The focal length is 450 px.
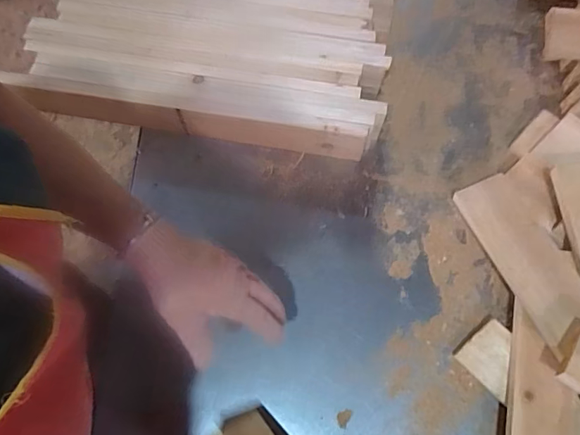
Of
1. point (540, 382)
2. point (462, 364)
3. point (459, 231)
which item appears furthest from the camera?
point (459, 231)

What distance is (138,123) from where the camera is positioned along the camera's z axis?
68.6 cm

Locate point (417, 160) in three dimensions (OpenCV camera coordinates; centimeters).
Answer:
(18.7, -8.3, 67.4)

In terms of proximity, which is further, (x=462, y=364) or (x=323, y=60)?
(x=323, y=60)

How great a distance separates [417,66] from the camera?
2.396 ft

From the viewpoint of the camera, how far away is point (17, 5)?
1927mm

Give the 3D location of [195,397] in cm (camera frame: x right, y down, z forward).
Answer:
(-12.0, 22.7, 56.2)

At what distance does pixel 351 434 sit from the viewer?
561 millimetres

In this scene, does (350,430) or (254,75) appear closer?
(350,430)

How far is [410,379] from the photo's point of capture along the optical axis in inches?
22.80

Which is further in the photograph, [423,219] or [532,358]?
[423,219]

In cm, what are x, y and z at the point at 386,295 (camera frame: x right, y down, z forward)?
(13.0, 10.5, 60.7)

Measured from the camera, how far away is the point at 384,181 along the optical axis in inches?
26.01

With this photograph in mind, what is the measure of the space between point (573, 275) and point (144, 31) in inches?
25.87

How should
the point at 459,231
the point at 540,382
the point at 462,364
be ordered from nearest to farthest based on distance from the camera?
1. the point at 540,382
2. the point at 462,364
3. the point at 459,231

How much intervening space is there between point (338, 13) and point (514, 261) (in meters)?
0.43

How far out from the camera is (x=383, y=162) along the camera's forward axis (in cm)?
67.1

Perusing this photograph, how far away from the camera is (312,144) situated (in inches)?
25.54

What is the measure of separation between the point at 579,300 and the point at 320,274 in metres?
0.30

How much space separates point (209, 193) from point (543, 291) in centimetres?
44.4

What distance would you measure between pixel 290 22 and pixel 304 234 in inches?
12.41

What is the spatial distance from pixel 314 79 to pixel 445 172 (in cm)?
23.0

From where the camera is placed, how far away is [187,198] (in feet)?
2.11
